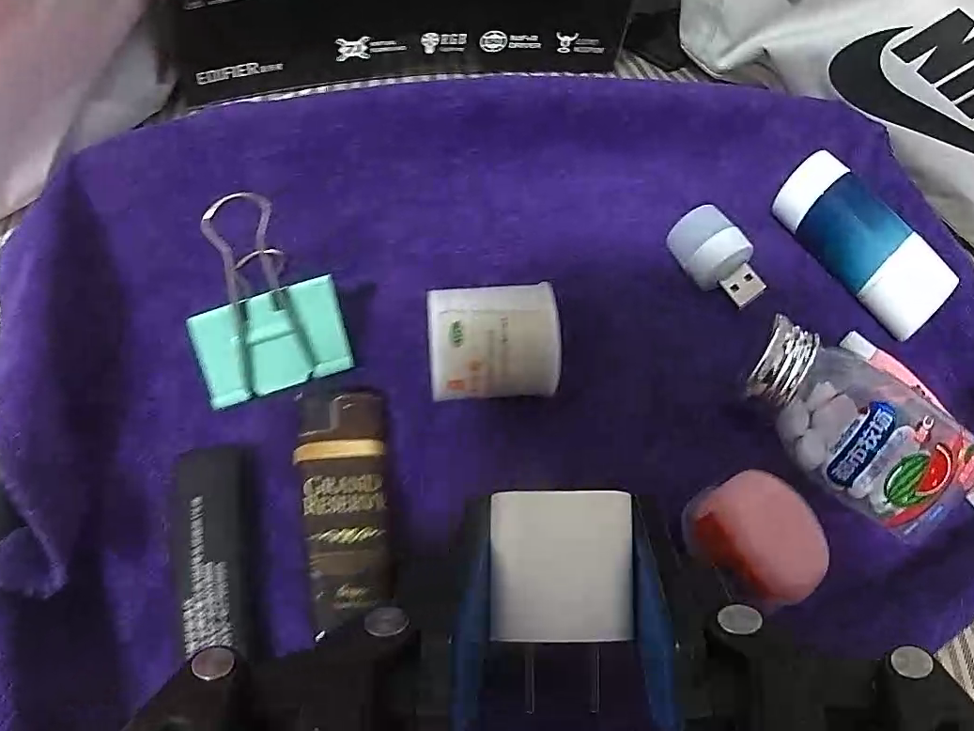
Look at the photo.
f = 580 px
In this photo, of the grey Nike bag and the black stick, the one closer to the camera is the black stick.
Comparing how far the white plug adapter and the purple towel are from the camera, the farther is the purple towel.
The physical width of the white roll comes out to 3.2 cm.
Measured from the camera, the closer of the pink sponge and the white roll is the pink sponge.
